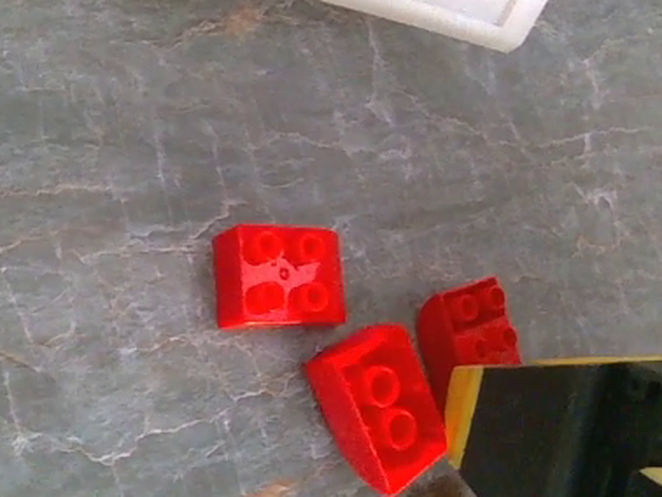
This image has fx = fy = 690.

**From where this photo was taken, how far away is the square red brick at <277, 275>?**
about 0.219 meters

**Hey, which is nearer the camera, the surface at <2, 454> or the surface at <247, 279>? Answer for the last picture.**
the surface at <2, 454>

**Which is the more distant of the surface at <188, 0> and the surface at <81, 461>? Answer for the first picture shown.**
the surface at <188, 0>

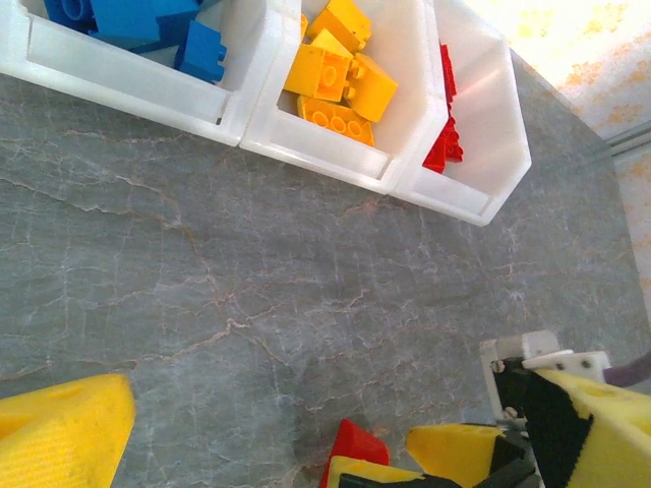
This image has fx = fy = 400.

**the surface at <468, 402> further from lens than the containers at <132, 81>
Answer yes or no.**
yes

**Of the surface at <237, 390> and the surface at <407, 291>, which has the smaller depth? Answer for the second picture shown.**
the surface at <237, 390>

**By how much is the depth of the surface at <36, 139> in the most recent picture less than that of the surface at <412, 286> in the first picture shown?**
0.073 meters

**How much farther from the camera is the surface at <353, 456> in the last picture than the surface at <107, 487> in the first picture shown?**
0.039 meters

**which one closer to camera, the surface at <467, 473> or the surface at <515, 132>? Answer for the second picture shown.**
the surface at <467, 473>

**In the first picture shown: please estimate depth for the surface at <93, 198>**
about 0.209 meters

